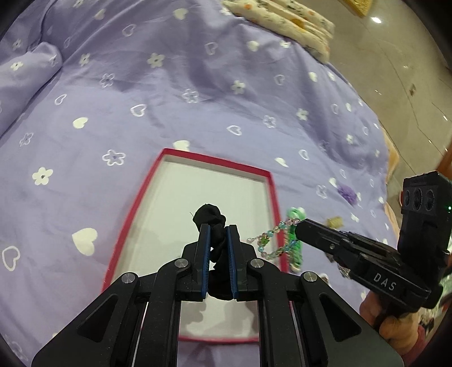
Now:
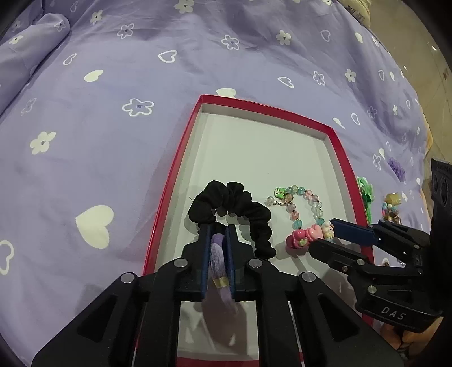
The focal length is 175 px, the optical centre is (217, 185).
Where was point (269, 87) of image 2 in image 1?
[218, 136]
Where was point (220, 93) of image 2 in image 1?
[176, 146]
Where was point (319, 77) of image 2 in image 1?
[270, 120]
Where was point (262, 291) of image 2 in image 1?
on the gripper
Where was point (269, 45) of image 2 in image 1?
[224, 95]
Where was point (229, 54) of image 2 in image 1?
[188, 107]
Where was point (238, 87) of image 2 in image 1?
[192, 138]
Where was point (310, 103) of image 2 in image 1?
[255, 147]
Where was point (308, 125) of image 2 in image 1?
[245, 169]
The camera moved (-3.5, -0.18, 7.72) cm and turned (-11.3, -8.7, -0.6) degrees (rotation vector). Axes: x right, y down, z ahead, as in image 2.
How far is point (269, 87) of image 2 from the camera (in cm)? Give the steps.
Same point in image 1: (218, 136)
Lens distortion: too large to triangulate
Depth: about 27.5 cm
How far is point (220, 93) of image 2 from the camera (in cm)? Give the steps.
Same point in image 1: (176, 146)
Lens distortion: too large to triangulate
Depth: about 25.1 cm
